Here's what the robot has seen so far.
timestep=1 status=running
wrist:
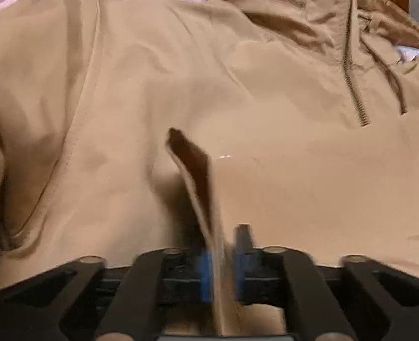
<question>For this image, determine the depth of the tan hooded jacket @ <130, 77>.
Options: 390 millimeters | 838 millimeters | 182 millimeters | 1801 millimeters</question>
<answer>182 millimeters</answer>
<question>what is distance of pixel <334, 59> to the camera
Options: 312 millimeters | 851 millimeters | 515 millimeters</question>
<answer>312 millimeters</answer>
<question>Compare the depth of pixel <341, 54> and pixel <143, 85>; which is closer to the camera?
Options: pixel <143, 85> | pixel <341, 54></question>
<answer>pixel <143, 85></answer>
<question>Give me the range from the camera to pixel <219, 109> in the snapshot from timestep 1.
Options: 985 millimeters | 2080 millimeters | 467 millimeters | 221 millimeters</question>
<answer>221 millimeters</answer>
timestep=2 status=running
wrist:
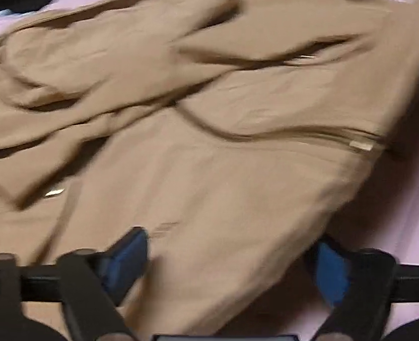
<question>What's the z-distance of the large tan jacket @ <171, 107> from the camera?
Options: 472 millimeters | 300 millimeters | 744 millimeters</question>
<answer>300 millimeters</answer>
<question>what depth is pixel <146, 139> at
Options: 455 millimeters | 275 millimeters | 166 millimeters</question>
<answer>275 millimeters</answer>
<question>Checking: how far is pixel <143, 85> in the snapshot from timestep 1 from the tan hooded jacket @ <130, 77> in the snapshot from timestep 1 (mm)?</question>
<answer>8 millimeters.</answer>
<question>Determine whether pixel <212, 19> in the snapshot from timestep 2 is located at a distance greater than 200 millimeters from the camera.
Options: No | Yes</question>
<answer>Yes</answer>
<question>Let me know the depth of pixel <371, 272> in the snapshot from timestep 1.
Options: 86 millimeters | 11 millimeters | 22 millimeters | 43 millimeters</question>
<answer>86 millimeters</answer>
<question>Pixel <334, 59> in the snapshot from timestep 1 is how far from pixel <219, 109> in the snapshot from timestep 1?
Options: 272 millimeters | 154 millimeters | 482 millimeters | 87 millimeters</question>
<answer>154 millimeters</answer>
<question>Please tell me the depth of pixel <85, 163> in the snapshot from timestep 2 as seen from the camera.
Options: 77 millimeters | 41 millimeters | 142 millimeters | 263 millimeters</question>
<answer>263 millimeters</answer>
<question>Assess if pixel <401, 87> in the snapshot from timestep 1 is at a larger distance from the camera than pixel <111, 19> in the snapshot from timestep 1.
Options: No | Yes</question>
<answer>Yes</answer>
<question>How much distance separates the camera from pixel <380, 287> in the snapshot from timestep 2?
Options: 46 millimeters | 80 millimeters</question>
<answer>80 millimeters</answer>
